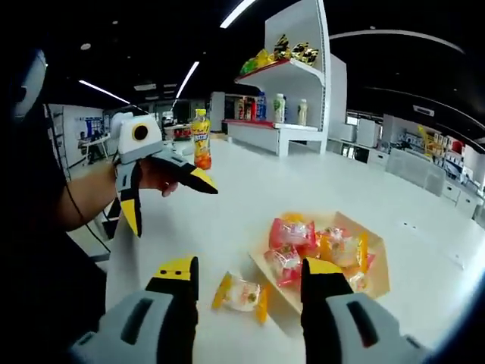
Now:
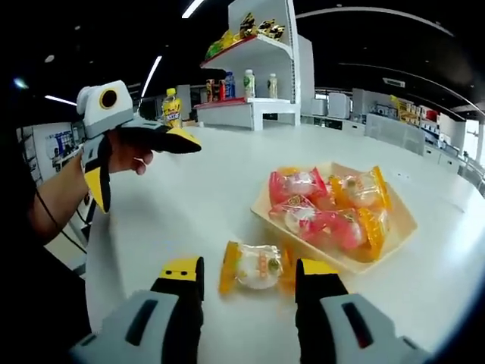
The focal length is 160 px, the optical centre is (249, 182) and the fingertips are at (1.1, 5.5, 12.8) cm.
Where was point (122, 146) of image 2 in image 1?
[151, 171]
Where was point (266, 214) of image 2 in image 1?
[260, 256]
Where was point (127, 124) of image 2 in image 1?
[157, 155]
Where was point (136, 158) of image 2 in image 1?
[162, 181]
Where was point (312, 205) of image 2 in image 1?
[298, 256]
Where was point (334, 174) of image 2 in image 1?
[332, 226]
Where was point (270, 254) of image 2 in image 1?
[252, 289]
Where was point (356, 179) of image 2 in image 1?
[341, 242]
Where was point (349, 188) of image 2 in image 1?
[332, 249]
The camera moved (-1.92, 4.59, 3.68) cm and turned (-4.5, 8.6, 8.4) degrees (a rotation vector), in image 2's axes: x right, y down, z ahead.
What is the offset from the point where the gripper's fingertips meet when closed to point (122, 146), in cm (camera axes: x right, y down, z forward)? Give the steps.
Match in image 1: (151, 171)
Lens distortion: too large to triangulate
Depth by eye ≈ 17.7 cm
Right of the camera ≈ -18.8 cm
Down from the camera ≈ -5.3 cm
From the fingertips = (right, down, depth) − fingertips = (-18.8, -5.3, 17.7) − (1.1, 5.5, 12.8) = (-19.9, -10.8, 4.9) cm
Between the fingers? no
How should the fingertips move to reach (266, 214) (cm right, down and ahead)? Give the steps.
Match in image 1: (260, 256)
Lens distortion: too large to triangulate
Depth by eye ≈ 16.6 cm
Right of the camera = (x − centre x) × depth ÷ focal length = (266 − 249) × 16.6 ÷ 160 = 1.8 cm
Down from the camera = (y − centre y) × depth ÷ focal length = (214 − 182) × 16.6 ÷ 160 = 3.3 cm
From the fingertips = (right, down, depth) − fingertips = (1.8, 3.3, 16.6) − (1.1, 5.5, 12.8) = (0.7, -2.2, 3.8) cm
Between the fingers? no
